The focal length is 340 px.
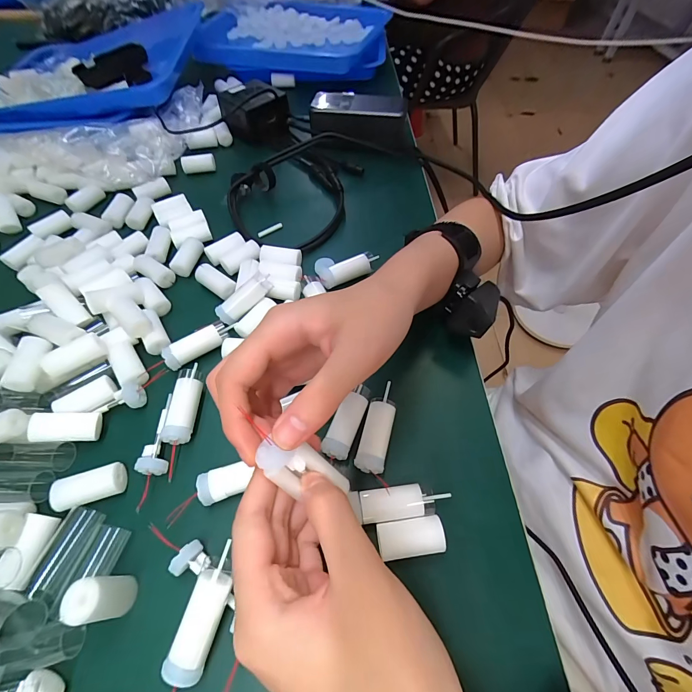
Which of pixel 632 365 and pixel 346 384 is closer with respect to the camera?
pixel 346 384

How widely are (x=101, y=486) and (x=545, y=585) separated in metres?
0.41

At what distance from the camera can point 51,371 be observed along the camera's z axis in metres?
0.26

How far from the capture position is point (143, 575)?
0.22 meters

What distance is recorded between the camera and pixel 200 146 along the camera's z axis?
50.2 cm

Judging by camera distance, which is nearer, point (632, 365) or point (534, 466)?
point (632, 365)

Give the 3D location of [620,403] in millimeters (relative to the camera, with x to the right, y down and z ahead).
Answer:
(225, 47, 283)

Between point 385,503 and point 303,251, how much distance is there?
26.1 centimetres

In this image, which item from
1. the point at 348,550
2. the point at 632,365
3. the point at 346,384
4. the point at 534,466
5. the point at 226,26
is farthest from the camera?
the point at 226,26

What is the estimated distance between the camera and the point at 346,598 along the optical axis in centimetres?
12.6

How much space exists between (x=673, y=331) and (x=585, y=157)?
0.14 metres

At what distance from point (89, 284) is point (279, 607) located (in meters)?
0.31

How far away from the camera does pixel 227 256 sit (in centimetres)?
35.5

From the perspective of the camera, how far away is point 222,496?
0.23 metres

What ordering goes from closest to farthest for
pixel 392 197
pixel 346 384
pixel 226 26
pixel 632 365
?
pixel 346 384 < pixel 632 365 < pixel 392 197 < pixel 226 26

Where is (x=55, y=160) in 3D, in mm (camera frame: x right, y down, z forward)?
(-378, -240, 444)

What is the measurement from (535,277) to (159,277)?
0.37m

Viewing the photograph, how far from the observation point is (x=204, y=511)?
0.755ft

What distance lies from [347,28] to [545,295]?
67.8cm

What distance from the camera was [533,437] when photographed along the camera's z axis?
378 mm

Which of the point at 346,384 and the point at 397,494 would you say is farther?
the point at 397,494

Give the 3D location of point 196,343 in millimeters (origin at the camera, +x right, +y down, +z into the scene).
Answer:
(-129, -2, 297)

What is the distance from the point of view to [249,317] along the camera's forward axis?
1.034 ft
